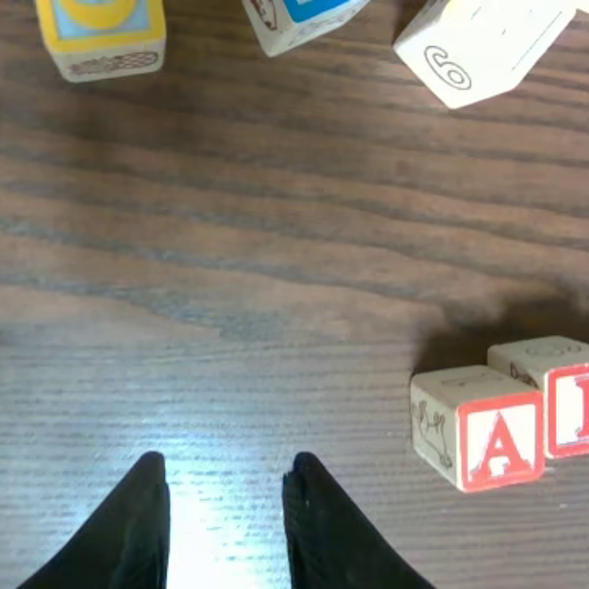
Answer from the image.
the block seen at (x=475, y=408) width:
4 cm
